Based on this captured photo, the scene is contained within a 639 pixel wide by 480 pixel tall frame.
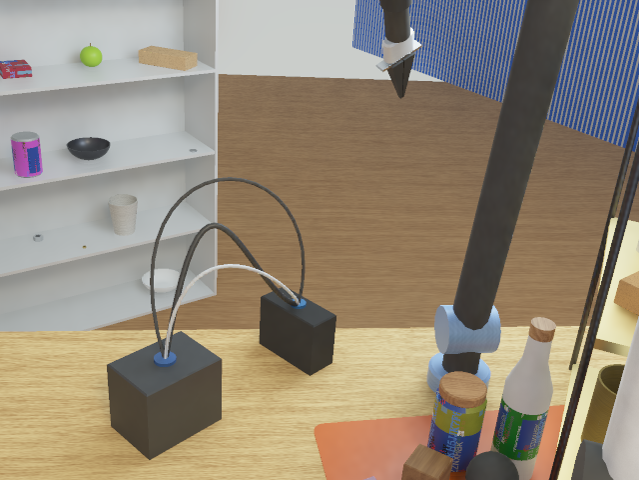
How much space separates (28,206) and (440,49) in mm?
3653

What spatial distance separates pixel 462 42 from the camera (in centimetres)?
513.6

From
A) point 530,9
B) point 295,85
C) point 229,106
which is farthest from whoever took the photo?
point 295,85

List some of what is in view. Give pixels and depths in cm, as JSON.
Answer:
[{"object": "bottle", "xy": [526, 401], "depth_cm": 95.8}]

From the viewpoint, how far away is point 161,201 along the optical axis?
2592mm

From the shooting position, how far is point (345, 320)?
2535 millimetres

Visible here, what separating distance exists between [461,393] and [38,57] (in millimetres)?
1690

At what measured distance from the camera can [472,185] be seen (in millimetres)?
3665

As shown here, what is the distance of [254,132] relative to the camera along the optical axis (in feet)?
13.575

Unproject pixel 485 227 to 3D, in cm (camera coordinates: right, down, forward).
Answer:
(22.1, -1.7, 102.4)

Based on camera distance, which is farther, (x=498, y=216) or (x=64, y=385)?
(x=64, y=385)

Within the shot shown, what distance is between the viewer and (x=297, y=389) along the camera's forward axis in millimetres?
1167

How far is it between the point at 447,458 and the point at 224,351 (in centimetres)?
42.2

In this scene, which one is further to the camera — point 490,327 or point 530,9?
point 490,327

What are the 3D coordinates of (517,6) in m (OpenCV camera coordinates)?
(1.211, -1.424, 4.706)

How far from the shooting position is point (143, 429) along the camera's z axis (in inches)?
39.26

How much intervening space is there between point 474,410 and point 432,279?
185.5cm

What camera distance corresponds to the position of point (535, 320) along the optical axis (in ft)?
3.103
